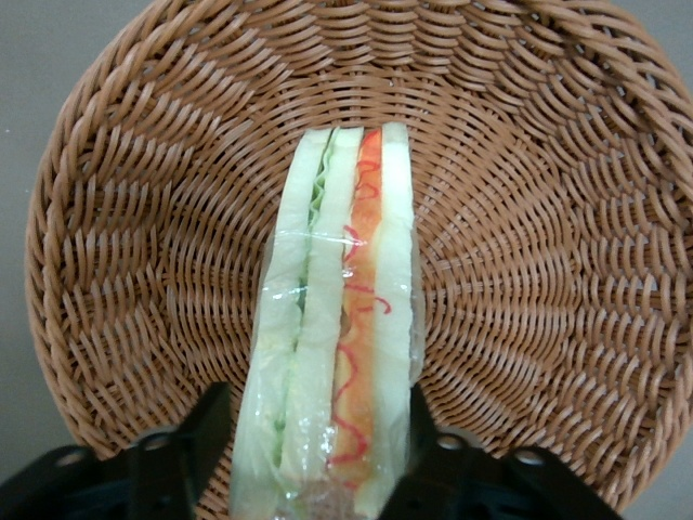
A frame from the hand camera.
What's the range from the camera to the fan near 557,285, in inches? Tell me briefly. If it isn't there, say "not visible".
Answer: not visible
